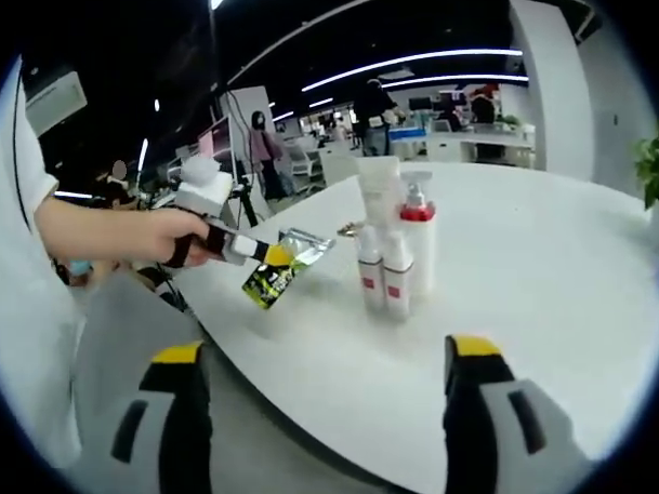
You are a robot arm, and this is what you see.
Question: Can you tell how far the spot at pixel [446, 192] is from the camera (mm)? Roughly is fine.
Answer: 616 mm

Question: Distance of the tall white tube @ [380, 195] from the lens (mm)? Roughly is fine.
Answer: 259 mm

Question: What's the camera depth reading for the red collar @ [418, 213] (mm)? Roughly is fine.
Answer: 232 mm

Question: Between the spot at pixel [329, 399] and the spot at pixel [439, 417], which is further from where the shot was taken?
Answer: the spot at pixel [329, 399]

